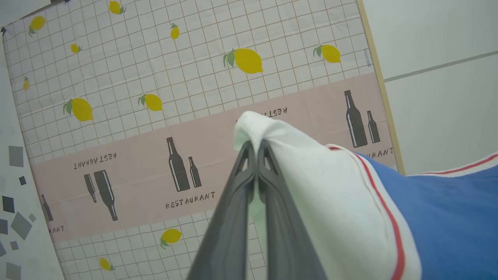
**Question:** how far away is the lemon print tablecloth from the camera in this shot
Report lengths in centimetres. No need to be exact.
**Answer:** approximately 63cm

